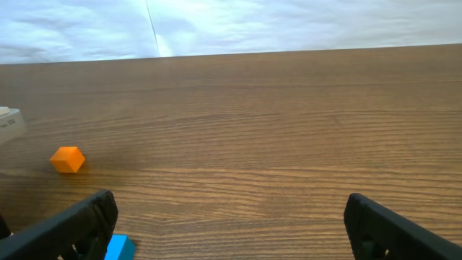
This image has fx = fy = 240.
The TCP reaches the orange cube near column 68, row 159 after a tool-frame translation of 0.225 m left, 0.111 m down and 0.188 m forward.
